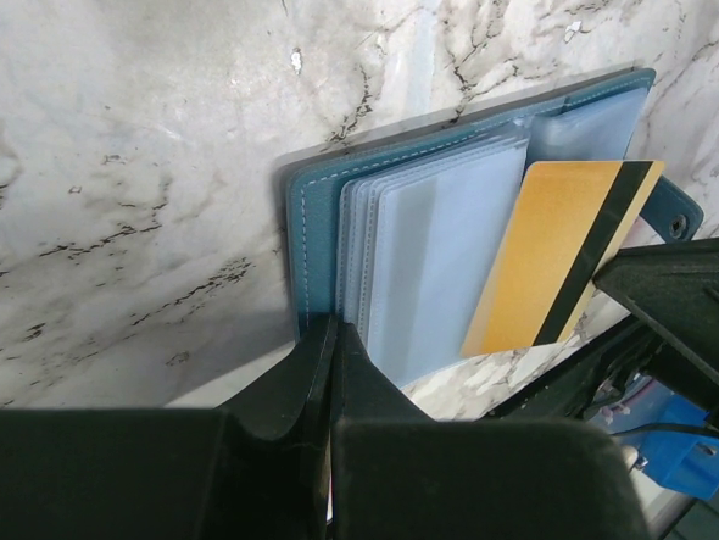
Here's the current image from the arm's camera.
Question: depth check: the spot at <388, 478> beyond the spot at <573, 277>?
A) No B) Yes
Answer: A) No

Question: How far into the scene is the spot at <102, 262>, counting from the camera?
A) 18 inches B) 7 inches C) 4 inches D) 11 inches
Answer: C) 4 inches

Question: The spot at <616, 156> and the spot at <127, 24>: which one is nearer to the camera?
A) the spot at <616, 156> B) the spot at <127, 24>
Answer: B) the spot at <127, 24>

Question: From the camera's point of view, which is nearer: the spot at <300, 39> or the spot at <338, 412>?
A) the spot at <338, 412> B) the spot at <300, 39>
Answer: A) the spot at <338, 412>

